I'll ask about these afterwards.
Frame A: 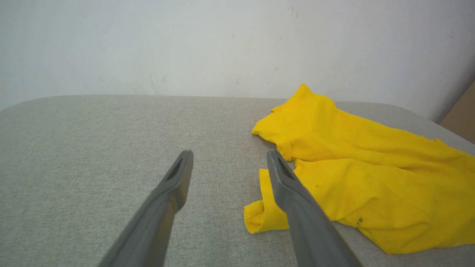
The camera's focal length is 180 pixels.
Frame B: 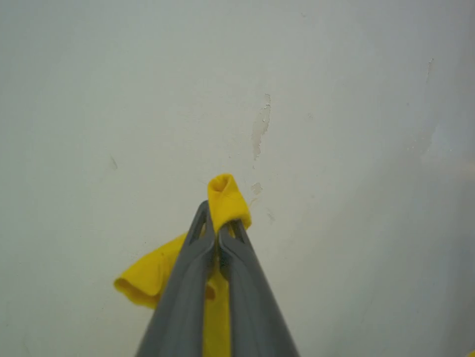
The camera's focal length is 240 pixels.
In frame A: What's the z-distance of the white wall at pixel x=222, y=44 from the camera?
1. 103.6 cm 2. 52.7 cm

2

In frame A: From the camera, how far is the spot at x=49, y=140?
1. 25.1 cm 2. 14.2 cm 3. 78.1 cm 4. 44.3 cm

1

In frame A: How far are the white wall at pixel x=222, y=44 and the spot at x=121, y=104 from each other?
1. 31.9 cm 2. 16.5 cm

1

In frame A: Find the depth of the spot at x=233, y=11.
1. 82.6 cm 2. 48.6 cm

2

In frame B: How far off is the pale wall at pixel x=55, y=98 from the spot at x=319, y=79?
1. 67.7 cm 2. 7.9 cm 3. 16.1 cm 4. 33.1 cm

4

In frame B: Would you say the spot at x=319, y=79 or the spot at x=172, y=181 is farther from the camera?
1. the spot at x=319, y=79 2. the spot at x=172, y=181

1

